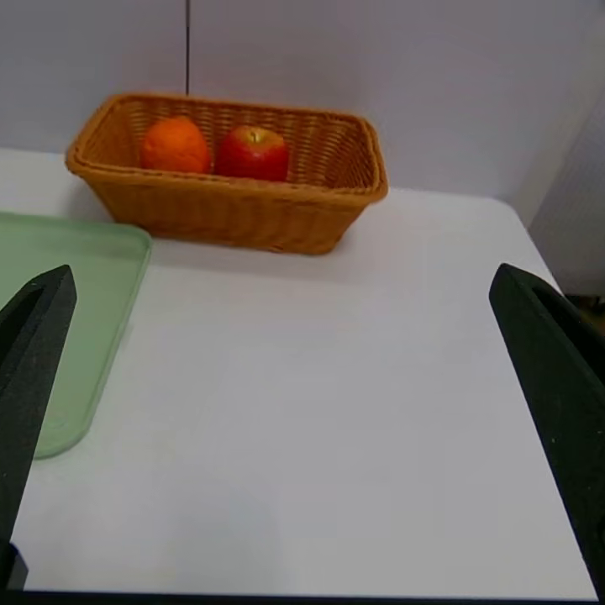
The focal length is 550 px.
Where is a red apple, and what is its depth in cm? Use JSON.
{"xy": [253, 152], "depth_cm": 53.5}
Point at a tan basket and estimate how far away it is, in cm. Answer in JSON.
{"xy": [294, 215], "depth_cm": 49.6}
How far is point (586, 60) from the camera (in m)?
0.558
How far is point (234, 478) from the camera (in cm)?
34.8
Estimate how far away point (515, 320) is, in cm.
11.8
